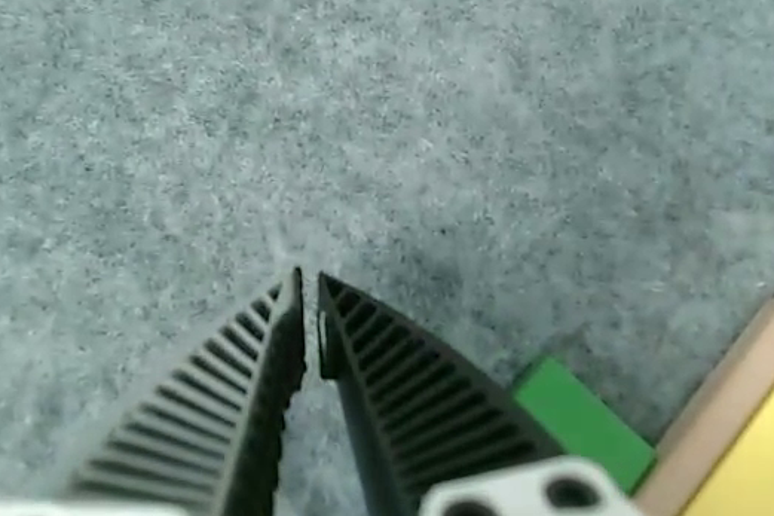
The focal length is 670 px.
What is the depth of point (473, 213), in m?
0.18
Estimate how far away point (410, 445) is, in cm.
8.5
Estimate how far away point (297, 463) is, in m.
0.17
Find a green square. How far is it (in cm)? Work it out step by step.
Pixel: (584, 423)
Endpoints: (524, 370), (641, 478)
Apparent span = √((641 − 524)² + (478 − 370)²) = 159 px
Real span ≈ 3.7 cm
Distance from the camera = focal length × real span / apparent span = 670 × 3.7 / 159 = 15.6 cm
